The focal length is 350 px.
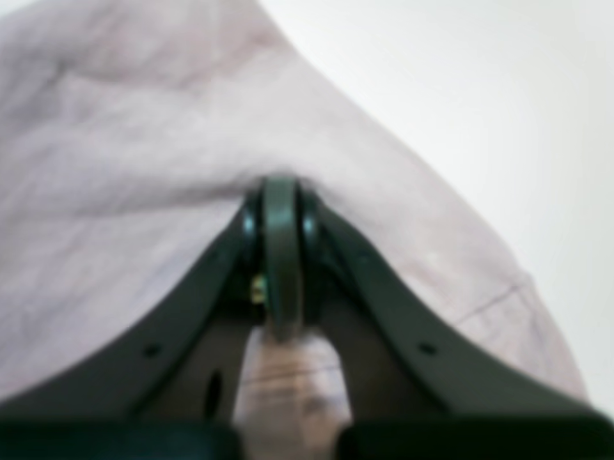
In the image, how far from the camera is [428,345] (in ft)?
0.20

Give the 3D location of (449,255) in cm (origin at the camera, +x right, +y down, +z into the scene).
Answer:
(4.7, 0.9, 11.7)

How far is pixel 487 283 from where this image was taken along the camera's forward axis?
11.7 centimetres

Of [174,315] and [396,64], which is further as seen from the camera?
[396,64]

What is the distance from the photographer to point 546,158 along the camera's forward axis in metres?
0.12

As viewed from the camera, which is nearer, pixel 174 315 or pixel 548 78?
pixel 174 315

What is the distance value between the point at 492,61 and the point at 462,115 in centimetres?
2.0

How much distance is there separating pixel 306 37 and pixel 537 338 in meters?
0.12

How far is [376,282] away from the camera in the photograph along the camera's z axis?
76 millimetres

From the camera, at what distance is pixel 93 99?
118mm

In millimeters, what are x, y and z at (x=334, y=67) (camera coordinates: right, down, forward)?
(8, -50, 109)

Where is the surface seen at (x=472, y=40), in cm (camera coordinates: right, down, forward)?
(5.2, -6.0, 11.2)

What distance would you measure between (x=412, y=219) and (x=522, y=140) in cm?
4.3

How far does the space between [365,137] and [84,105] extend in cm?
9.7

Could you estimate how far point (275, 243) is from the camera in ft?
0.30

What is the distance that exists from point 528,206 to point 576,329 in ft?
0.15

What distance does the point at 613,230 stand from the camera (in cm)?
12.0

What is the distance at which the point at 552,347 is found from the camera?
119 mm

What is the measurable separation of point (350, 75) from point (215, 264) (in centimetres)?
7.1

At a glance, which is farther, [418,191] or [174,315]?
[418,191]

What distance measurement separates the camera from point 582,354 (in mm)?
120
